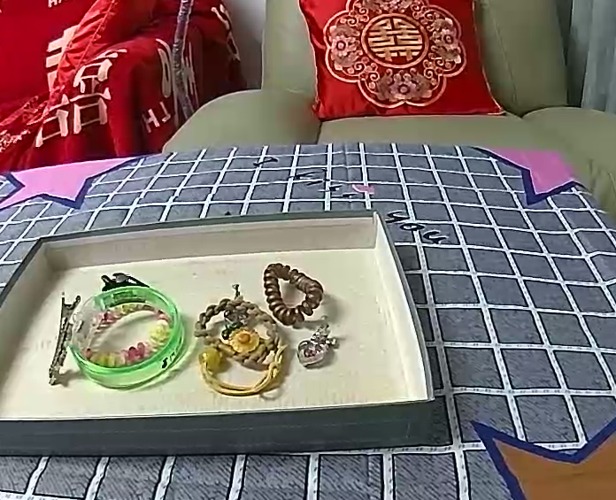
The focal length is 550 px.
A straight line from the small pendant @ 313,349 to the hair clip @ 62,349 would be 16.5 cm long.
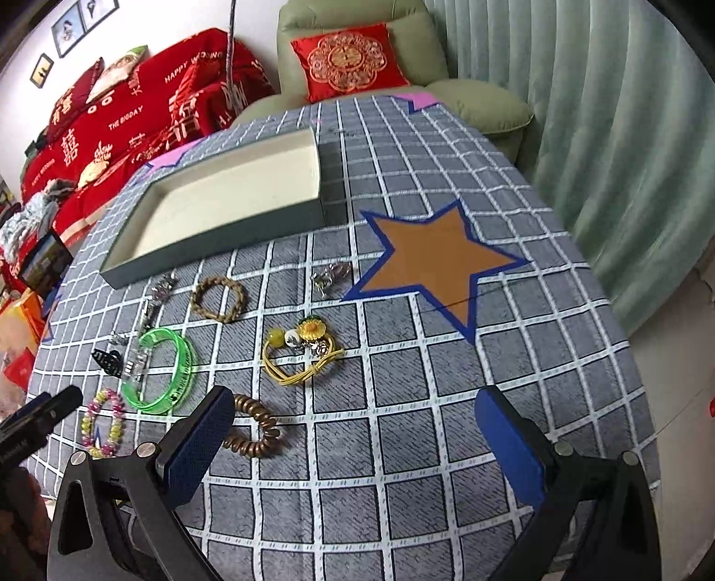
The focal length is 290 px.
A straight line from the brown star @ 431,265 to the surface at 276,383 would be 15.0 cm long.
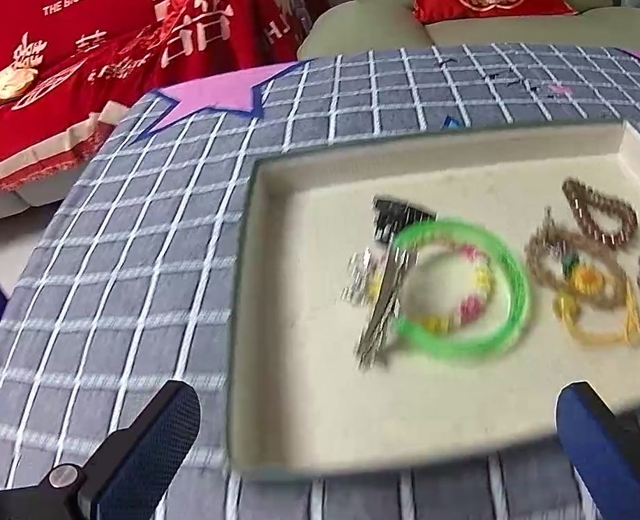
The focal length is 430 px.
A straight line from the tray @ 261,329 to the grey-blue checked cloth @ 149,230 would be 14.9 cm long.
